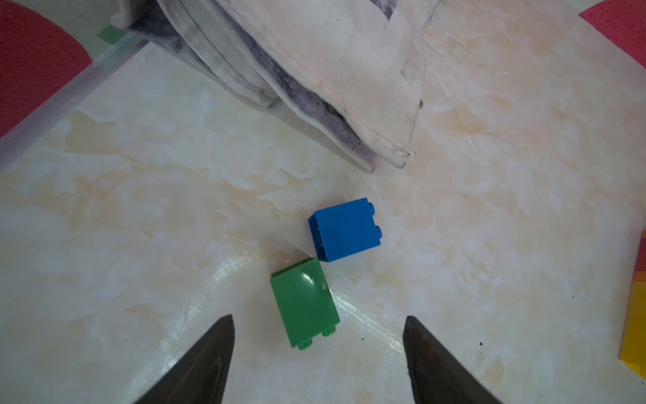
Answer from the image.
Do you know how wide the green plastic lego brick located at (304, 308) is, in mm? About 32 mm.
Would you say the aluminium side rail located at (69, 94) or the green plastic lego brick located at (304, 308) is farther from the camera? The aluminium side rail.
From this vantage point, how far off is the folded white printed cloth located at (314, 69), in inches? About 5.9 in.
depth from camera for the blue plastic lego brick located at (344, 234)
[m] About 0.150 m.
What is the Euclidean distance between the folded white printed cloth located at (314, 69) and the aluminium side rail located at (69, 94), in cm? About 18.2 cm.
